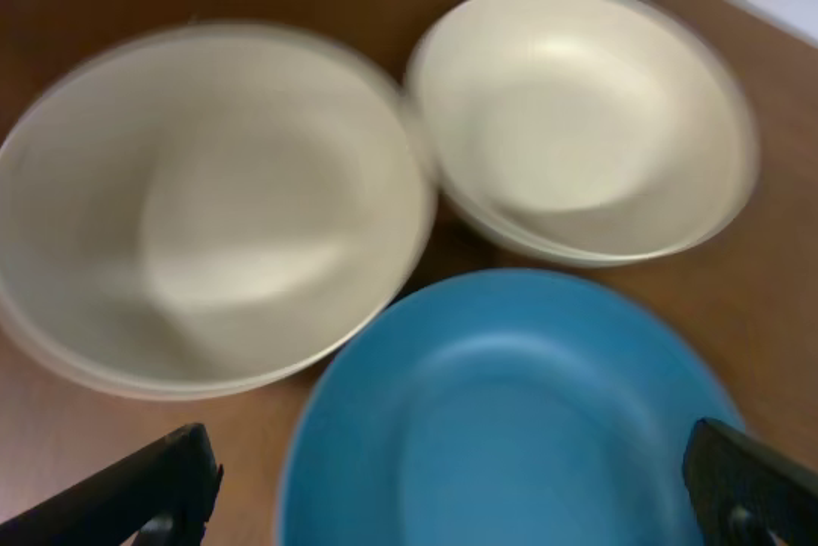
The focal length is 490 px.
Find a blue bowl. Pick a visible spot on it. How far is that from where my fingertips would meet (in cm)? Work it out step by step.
Where the fingertips would meet: at (451, 448), depth ≈ 9.5 cm
Blue bowl: at (509, 401), depth ≈ 25.3 cm
Ahead = object depth - fingertip depth = 25.3 - 9.5 = 15.8 cm
Right of the fingertips ≈ 2.8 cm
Down from the fingertips ≈ 3.1 cm
Straight-line distance = √(ahead² + right² + down²) = √(15.8² + 2.8² + 3.1²) = 16.3 cm
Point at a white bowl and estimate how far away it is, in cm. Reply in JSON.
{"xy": [206, 205], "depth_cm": 28.0}
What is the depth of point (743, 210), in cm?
33.4
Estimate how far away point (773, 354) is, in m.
0.293
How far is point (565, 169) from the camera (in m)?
0.324
